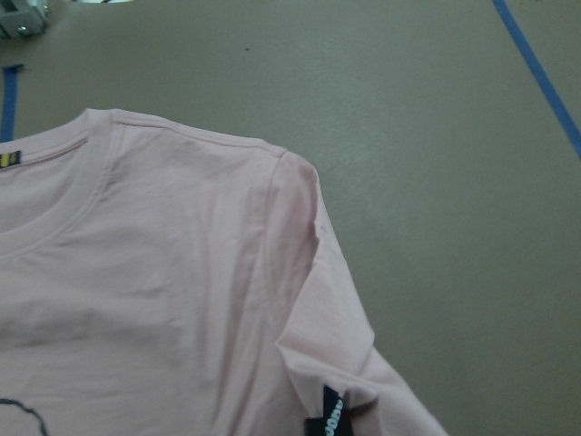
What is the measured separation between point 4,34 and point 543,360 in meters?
0.445

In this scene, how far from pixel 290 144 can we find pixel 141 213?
4.41 inches

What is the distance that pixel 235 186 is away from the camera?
0.285 metres

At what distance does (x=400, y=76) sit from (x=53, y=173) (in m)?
0.263

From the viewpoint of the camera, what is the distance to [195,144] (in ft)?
0.981

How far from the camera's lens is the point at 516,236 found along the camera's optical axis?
26.8 centimetres

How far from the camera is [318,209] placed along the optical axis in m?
0.275

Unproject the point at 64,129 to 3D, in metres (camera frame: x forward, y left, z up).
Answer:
(0.307, 0.166, 0.064)

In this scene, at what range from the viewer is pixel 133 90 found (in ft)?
1.053

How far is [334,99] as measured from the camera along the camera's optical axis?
0.314 metres

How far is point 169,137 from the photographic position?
302 millimetres

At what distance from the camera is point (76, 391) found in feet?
0.770

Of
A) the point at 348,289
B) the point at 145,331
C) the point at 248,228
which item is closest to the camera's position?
the point at 348,289

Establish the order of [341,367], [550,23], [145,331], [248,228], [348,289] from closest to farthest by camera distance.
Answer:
[341,367]
[348,289]
[145,331]
[248,228]
[550,23]

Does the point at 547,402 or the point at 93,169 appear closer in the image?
the point at 547,402

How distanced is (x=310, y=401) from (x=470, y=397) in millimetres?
98

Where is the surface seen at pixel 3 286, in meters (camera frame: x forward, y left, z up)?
(0.260, 0.179, -0.043)

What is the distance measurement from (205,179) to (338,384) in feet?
0.541

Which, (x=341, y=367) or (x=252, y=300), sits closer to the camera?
(x=341, y=367)

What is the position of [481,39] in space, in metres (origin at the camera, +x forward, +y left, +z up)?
(0.336, -0.152, 0.142)

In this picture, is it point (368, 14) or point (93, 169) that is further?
point (368, 14)

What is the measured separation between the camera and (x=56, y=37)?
1.128 ft

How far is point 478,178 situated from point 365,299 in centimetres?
11.7
